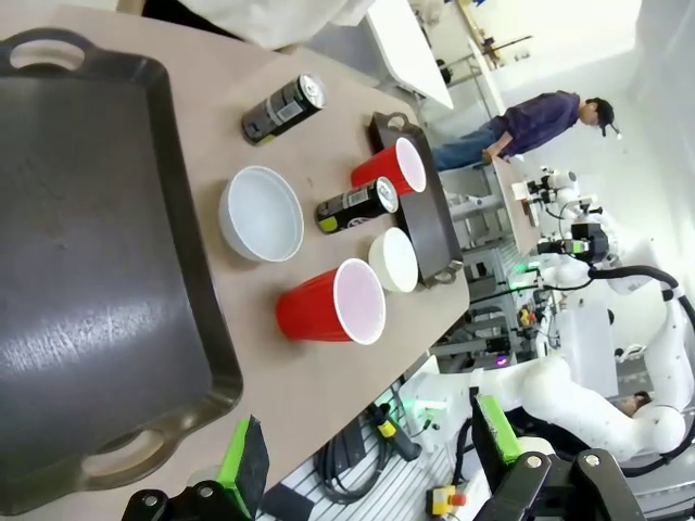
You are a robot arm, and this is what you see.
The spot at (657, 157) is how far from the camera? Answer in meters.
Maybe 3.054 meters.
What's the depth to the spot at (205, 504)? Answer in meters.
The depth is 0.086 meters.
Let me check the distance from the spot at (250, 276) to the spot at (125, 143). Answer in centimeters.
Around 21.1 centimeters.
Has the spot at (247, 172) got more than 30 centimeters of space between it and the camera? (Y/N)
Y
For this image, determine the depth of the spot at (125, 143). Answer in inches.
Roughly 13.7 inches.
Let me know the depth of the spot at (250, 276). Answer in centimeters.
About 46.4 centimeters.
